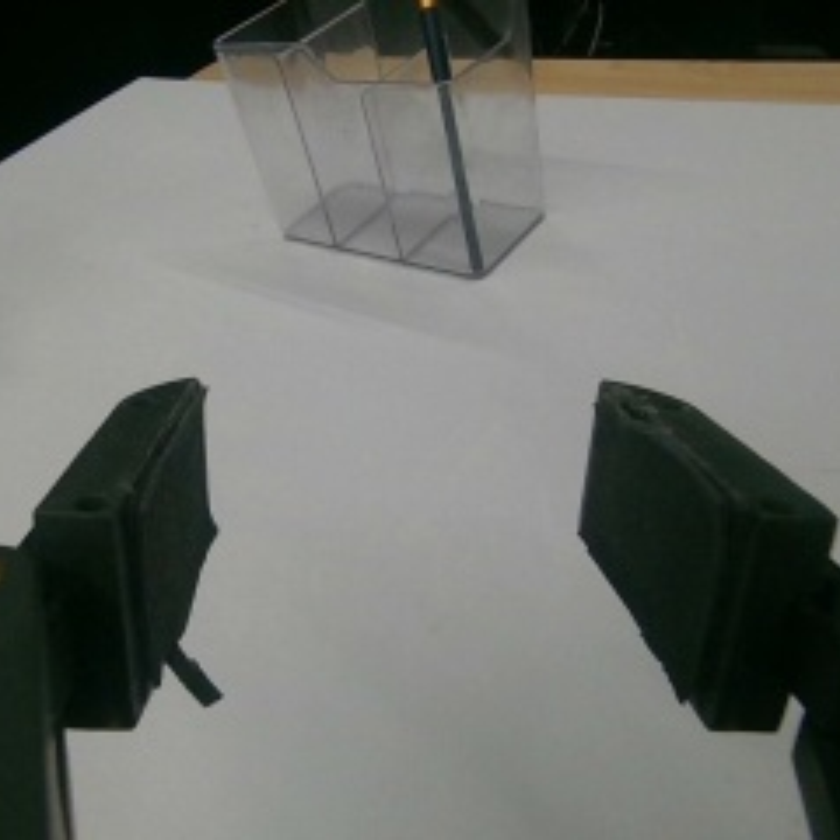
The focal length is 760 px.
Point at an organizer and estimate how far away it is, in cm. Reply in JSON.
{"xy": [393, 138], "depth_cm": 30.2}
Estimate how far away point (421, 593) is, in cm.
22.3
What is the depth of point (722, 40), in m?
1.59
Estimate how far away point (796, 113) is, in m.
0.36
